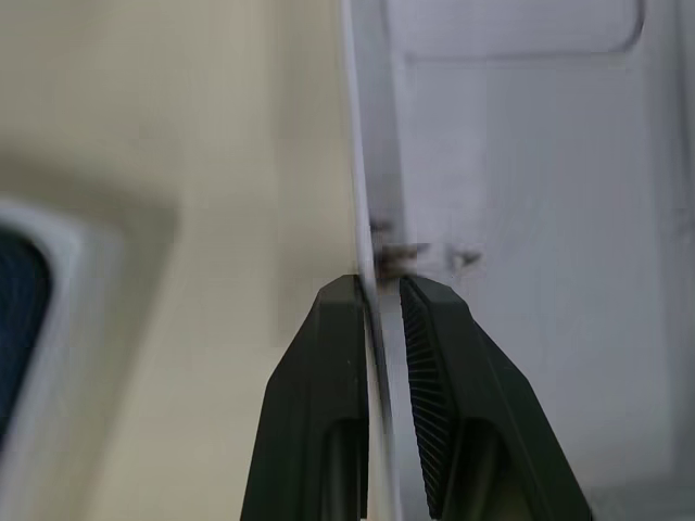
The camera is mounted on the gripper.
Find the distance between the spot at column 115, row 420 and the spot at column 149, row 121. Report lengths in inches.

2.9 inches.

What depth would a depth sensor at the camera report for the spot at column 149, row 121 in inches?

4.2 inches.

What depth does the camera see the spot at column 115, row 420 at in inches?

4.1 inches.

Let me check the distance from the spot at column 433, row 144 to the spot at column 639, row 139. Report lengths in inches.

2.3 inches.

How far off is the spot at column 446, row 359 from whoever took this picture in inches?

2.6 inches.

